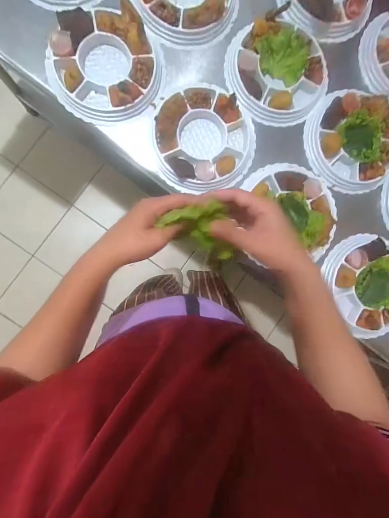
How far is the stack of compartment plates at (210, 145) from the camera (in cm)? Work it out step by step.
Edge pixels: (203, 83), (203, 193)
True span: about 22.8 cm
Apparent span = 193 - 83 = 110 px
Focal length: about 270 px
Depth = focal length * true span / apparent span = 270 * 22.8 / 110 = 56.0 cm
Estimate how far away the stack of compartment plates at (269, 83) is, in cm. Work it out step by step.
Edge pixels: (280, 21), (279, 127)
True span: about 22.5 cm
Apparent span = sqrt((280 - 279)^2 + (127 - 21)^2) = 106 px
Depth = focal length * true span / apparent span = 270 * 22.5 / 106 = 57.3 cm
